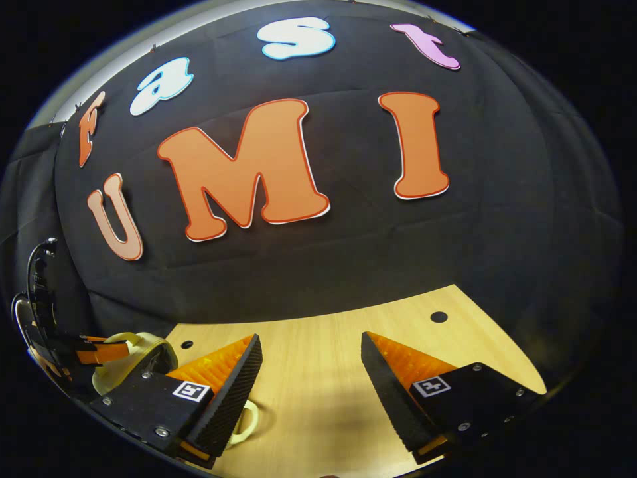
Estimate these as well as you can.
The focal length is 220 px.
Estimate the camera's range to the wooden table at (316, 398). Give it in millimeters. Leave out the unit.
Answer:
353
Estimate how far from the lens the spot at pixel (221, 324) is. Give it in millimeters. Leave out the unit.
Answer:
663
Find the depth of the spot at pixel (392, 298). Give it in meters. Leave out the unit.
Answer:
0.634
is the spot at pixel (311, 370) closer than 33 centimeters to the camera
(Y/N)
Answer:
N.
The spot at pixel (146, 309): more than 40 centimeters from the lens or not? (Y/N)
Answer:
Y.
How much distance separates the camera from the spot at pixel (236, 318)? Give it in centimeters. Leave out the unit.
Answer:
64.1
